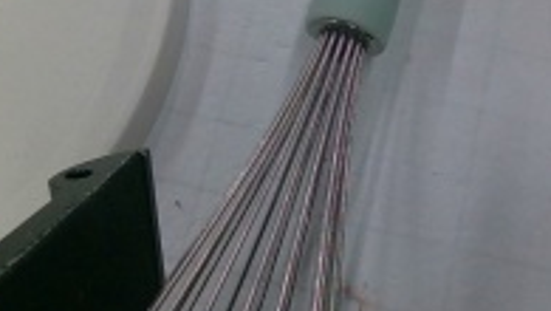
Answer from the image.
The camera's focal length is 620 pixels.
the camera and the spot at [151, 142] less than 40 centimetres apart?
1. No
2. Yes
2. Yes
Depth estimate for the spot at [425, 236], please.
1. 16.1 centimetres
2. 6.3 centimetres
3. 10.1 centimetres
1. 16.1 centimetres
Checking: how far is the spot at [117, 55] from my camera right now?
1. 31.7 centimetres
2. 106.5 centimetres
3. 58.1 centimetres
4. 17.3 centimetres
4. 17.3 centimetres
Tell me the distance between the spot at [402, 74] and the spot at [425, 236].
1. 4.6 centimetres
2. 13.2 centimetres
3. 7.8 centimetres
1. 4.6 centimetres
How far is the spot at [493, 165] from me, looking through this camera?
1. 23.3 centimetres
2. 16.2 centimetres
2. 16.2 centimetres
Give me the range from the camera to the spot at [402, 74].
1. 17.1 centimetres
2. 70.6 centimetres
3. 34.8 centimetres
1. 17.1 centimetres
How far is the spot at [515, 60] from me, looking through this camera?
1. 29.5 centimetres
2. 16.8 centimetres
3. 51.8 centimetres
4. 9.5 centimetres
2. 16.8 centimetres
